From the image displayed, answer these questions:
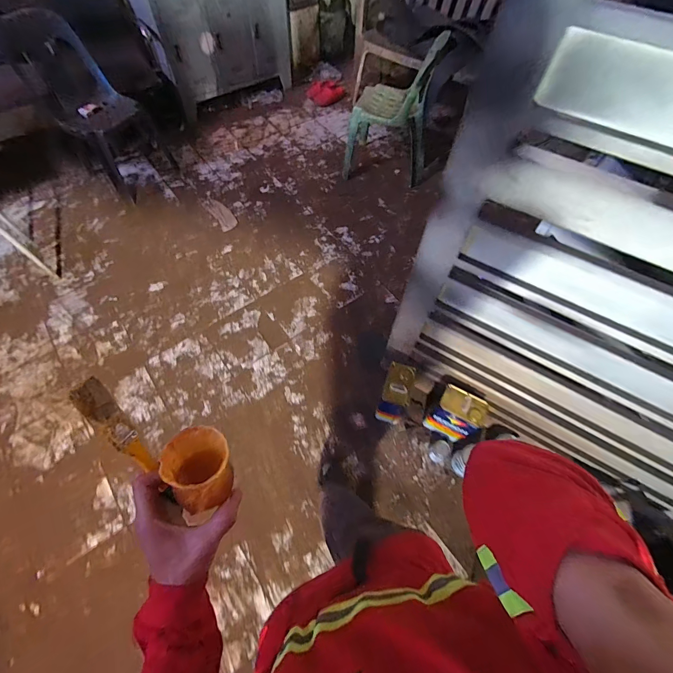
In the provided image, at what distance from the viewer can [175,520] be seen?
1.125 feet

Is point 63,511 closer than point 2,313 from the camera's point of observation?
Yes

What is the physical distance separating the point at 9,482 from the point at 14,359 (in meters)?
0.61

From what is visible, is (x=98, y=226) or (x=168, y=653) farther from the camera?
(x=98, y=226)

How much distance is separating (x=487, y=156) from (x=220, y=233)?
1735 mm

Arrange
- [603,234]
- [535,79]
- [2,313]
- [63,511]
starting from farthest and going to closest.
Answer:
[2,313], [63,511], [603,234], [535,79]

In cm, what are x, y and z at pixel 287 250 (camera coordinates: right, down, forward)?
(-29.1, -51.2, 202.8)

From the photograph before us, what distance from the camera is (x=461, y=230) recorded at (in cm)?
84.1

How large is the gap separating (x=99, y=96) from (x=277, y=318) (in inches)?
66.79

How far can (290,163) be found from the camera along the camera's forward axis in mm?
2429

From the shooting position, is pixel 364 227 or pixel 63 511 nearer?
pixel 63 511

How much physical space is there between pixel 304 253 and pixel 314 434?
105.4 cm

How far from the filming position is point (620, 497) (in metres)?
1.20

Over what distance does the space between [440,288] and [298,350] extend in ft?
2.79

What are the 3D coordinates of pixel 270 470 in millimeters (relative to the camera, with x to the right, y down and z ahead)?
(-274, 554, 1423)

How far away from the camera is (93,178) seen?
229.0 centimetres

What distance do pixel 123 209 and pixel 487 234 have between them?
89.53 inches

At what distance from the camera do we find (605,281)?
755mm

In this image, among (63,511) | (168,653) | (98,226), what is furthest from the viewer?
(98,226)

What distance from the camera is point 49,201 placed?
219.7cm

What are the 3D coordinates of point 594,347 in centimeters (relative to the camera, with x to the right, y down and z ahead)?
(67.9, 3.0, 90.3)

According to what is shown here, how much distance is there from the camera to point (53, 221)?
2.12 m

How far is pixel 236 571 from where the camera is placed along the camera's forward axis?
1240 mm
